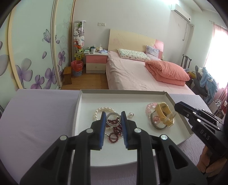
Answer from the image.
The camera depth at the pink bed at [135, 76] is 111 cm.
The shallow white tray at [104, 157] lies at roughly 15 cm from the camera.
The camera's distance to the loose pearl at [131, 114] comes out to 24 cm.
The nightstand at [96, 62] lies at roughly 174 cm from the camera.
